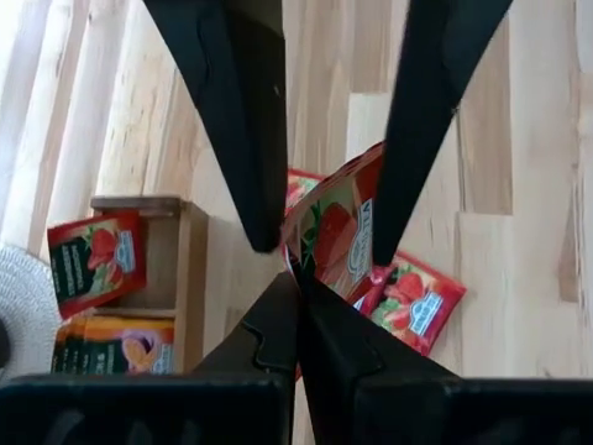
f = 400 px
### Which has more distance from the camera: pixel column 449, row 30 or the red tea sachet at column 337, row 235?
The red tea sachet at column 337, row 235.

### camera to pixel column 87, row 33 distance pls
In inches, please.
~15.3 inches.

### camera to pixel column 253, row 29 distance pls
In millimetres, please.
~85 millimetres.

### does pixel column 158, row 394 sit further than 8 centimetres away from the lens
Nope.

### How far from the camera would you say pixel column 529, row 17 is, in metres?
~0.358 metres.

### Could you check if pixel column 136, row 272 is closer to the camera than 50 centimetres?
Yep.

